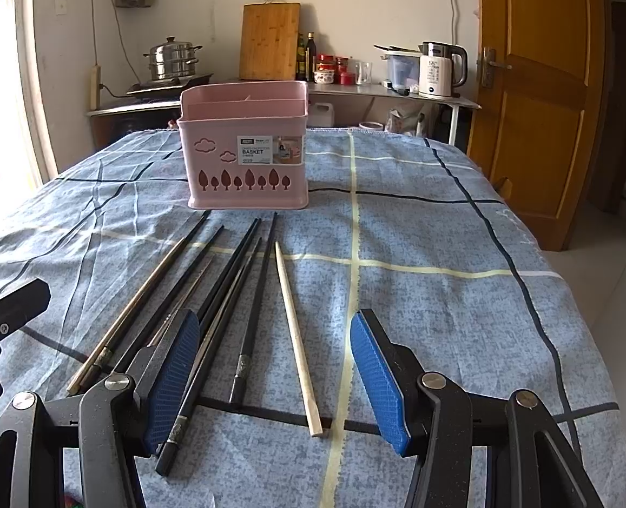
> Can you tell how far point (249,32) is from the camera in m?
Around 1.44 m.
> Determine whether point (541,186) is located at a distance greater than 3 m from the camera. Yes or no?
no
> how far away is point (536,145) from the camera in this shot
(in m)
Roughly 1.30 m.
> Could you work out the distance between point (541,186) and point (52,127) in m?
Somewhere around 2.42 m.
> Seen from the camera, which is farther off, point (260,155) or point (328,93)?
Probably point (328,93).
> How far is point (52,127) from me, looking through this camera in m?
About 1.10 m from the camera.
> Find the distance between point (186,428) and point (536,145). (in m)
I get 1.75 m.
